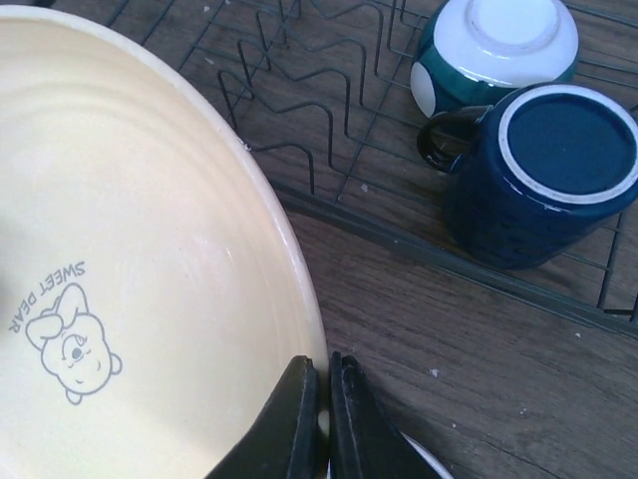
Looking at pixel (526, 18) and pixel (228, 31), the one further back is pixel (228, 31).
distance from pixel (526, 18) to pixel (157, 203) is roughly two hundred fifty-nine millimetres
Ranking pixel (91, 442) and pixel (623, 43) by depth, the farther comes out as pixel (623, 43).
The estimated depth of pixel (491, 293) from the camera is two hundred eighty millimetres.
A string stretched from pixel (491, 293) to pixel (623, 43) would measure two hundred fifty-eight millimetres.
